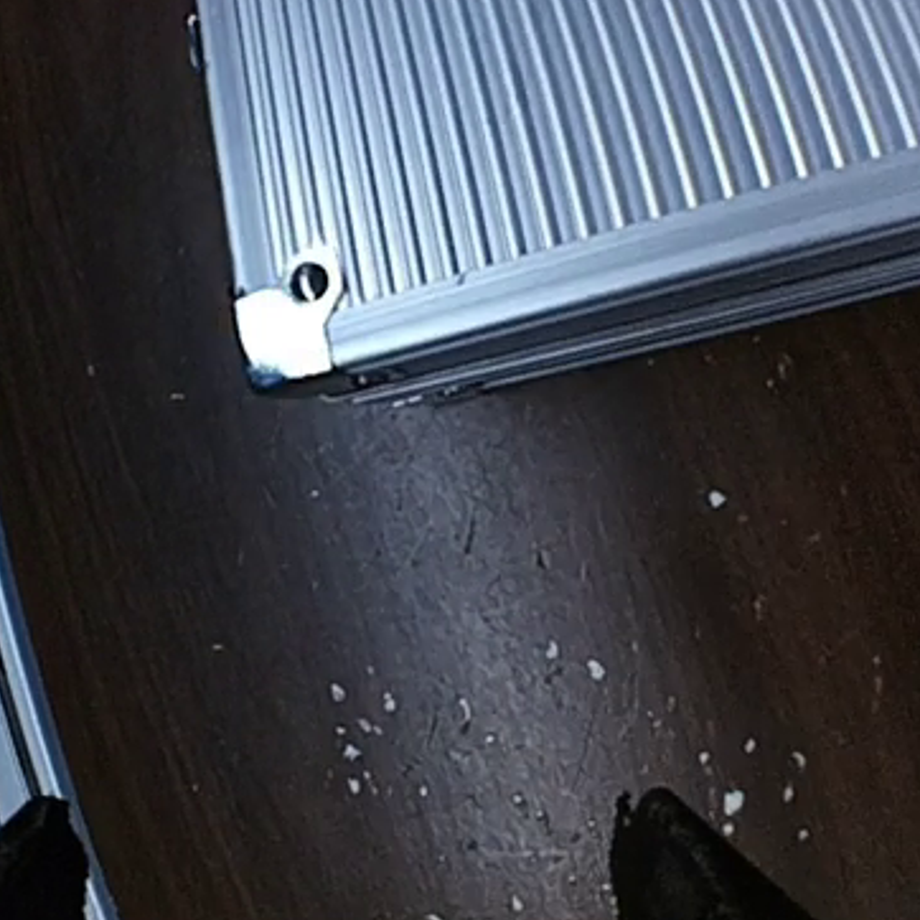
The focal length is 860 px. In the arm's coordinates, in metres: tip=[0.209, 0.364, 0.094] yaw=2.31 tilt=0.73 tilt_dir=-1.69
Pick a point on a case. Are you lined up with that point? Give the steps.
Case: at (595, 69)
Going straight down, the gripper lands at: (558, 688)
Gap right in the image ≈ 0.028 m
Gap up in the image ≈ 0.096 m
Image right, in the arm's axes = (cos(yaw), sin(yaw)) = (cos(2.31), sin(2.31)) = (-0.674, 0.739)
Image up, in the arm's axes = (-sin(yaw), cos(yaw)) = (-0.739, -0.674)
Move = gap right × image right + gap up × image up = 0.028 × (-0.674, 0.739) + 0.096 × (-0.739, -0.674) = (-0.090, -0.044) m
Goal = tip + move = (0.209, 0.364) + (-0.090, -0.044) = (0.119, 0.320) m
Distance to move = √((-0.090)² + (-0.044)²) = 0.100 m
Lined up (within 0.02 m)? 0.100 ≥ 0.02, so no
